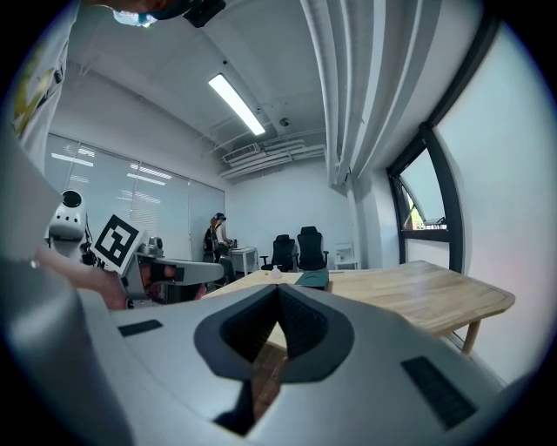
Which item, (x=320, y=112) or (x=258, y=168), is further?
(x=258, y=168)

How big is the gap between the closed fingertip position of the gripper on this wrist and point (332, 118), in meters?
1.364

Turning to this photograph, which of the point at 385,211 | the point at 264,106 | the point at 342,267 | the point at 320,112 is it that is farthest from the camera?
the point at 342,267

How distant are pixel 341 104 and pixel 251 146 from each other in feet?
6.449

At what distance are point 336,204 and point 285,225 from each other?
4.087 feet

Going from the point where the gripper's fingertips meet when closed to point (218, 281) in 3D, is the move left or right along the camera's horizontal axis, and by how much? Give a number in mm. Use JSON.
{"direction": "left", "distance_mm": 90}

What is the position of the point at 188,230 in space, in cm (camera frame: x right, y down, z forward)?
(-191.9, 20.5, 249.2)

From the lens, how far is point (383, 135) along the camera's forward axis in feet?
3.165

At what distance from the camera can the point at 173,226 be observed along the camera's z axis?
2184 mm

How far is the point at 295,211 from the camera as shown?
120.02 inches

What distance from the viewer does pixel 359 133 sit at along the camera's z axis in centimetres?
126.5

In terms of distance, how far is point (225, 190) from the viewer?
3620 mm

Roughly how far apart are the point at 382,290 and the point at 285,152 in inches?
113.83

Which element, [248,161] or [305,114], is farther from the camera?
[248,161]

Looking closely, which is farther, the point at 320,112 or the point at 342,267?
the point at 342,267

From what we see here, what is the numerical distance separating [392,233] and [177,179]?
12.620ft

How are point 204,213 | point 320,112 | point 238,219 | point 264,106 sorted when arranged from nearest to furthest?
point 264,106 → point 320,112 → point 204,213 → point 238,219

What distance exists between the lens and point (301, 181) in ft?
10.036

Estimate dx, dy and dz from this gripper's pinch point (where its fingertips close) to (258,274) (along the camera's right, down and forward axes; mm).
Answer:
(-165, 405, 955)

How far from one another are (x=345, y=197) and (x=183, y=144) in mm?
3790

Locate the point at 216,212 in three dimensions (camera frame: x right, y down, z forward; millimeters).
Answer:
(-1626, -205, 3260)

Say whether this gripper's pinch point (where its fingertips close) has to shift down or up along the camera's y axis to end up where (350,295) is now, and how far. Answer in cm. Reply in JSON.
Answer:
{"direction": "down", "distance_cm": 30.1}

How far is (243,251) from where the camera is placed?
2834 mm

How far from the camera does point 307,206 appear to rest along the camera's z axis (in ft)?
9.712

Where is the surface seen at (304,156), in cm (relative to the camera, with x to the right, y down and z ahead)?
(57.8, -144.3, 274.5)

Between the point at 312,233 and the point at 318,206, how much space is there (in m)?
0.622

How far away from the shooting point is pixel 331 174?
219.4 cm
